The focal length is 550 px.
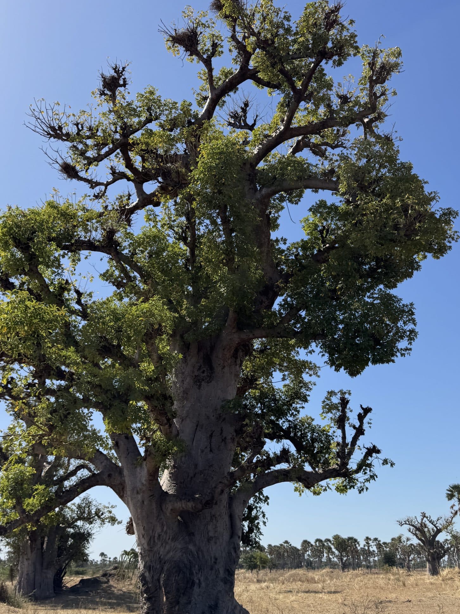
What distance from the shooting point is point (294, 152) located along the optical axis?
50.9 ft

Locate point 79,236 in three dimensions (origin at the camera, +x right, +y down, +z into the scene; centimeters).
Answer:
(-344, -160, 1246)

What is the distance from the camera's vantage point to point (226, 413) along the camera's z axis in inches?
462

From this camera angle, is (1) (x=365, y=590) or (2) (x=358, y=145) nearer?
(2) (x=358, y=145)

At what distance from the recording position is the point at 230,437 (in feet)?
38.0

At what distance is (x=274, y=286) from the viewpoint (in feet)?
40.9

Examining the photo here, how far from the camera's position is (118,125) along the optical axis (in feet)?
47.1

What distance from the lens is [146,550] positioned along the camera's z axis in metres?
10.5

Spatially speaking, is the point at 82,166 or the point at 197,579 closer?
the point at 197,579

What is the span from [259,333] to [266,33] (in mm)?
7510

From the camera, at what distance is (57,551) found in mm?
29813

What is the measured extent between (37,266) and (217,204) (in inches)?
154

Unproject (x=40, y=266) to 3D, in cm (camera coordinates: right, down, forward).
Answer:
(-381, -81, 1089)

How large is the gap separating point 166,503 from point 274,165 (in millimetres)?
8110

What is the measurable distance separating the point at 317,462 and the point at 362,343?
10.4 feet

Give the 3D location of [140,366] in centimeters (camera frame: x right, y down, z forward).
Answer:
(-185, 123, 1125)

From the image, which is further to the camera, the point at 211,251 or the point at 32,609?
the point at 32,609

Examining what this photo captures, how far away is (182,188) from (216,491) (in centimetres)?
748

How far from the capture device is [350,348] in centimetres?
1029

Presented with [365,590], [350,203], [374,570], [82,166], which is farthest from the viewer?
[374,570]

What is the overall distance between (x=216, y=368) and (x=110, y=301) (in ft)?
10.3

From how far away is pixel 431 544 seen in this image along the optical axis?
121 ft

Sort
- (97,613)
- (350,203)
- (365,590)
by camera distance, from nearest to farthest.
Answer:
(350,203), (97,613), (365,590)
